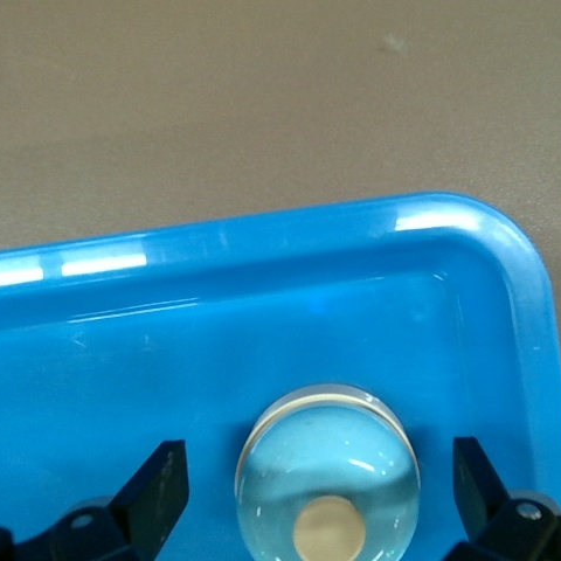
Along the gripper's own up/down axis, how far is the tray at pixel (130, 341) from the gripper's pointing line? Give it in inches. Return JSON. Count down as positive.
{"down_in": -1.5}
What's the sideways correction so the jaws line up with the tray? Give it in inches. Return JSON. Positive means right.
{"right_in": -2.7}
